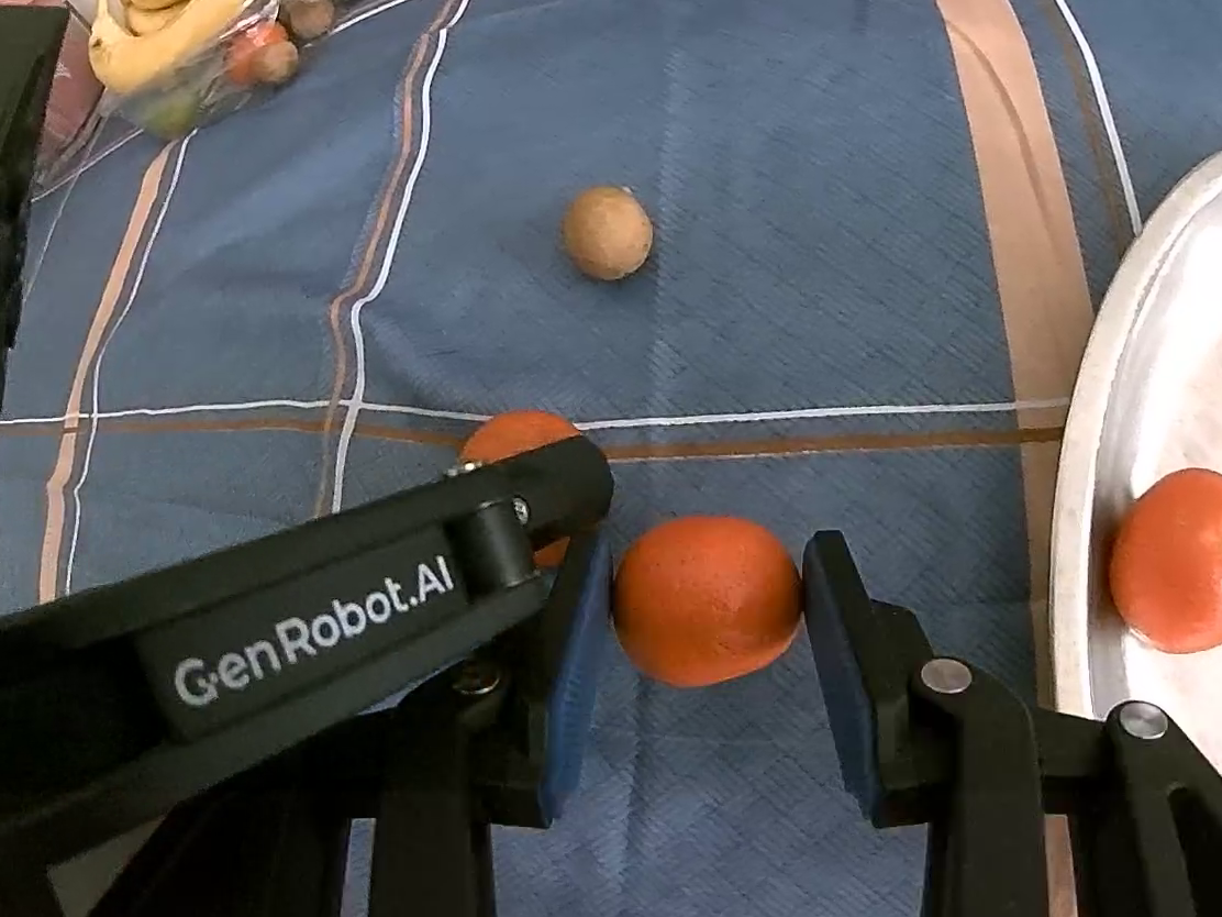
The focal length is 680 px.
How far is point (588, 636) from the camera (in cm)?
9.6
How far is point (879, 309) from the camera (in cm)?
17.5
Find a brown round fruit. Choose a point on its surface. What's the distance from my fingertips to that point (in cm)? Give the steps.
Where the fingertips would meet: pixel (706, 563), depth: about 12.9 cm
Brown round fruit: pixel (608, 233), depth: about 17.9 cm
Forward = object depth - fingertip depth = 17.9 - 12.9 = 5.0 cm
Right of the fingertips: about -2.6 cm
Down from the fingertips: about -7.5 cm
Distance = sqrt(forward^2 + right^2 + down^2) = sqrt(5.0^2 + (-2.6)^2 + (-7.5)^2) = 9.4 cm
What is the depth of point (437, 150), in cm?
23.7
